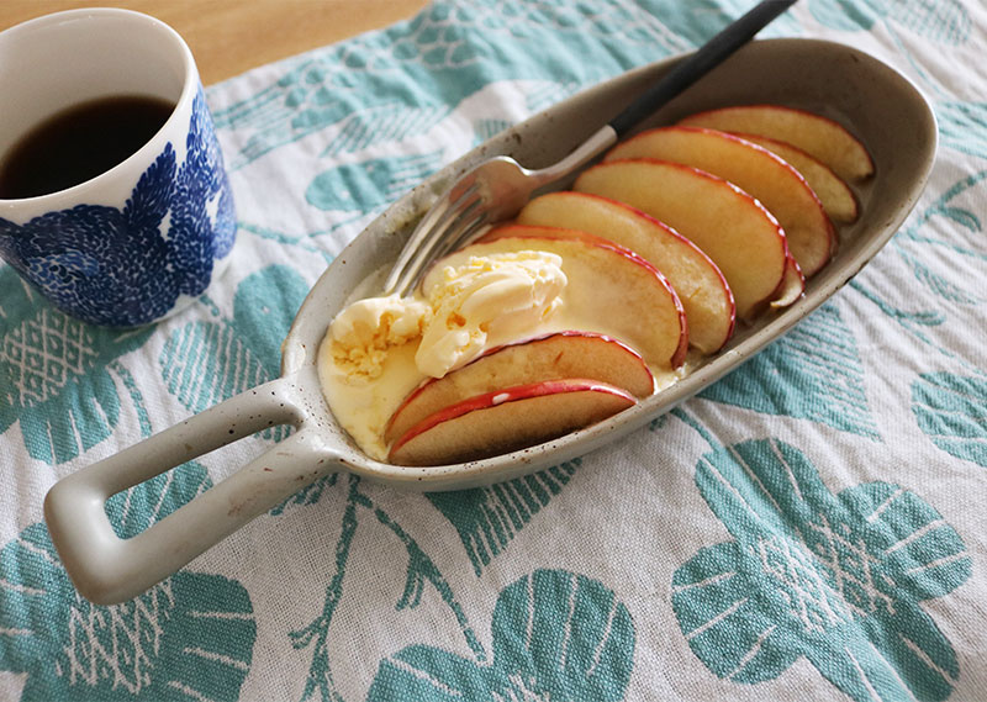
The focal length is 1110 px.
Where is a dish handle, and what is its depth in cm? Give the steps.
Location: (195, 518)
Endpoints: (62, 560), (313, 427)
Size in the image = √((313 − 62)² + (560 − 427)²) = 284 px
Physical size ≈ 7.0 cm
Depth = focal length × physical size ÷ size in the image = 1110 × 7.0 ÷ 284 = 27.4 cm
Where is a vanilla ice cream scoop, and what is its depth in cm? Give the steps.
Location: (432, 334)
Endpoints: (326, 396), (560, 258)
Size in the image = √((560 − 326)² + (396 − 258)²) = 272 px
Physical size ≈ 7.7 cm
Depth = focal length × physical size ÷ size in the image = 1110 × 7.7 ÷ 272 = 31.4 cm
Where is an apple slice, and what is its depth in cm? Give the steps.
Location: (527, 373)
Endpoints: (391, 417), (633, 351)
Size in the image = √((633 − 391)² + (417 − 351)²) = 251 px
Physical size ≈ 6.9 cm
Depth = focal length × physical size ÷ size in the image = 1110 × 6.9 ÷ 251 = 30.5 cm
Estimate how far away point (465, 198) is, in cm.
34.4
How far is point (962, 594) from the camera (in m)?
0.30
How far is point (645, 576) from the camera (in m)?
0.30
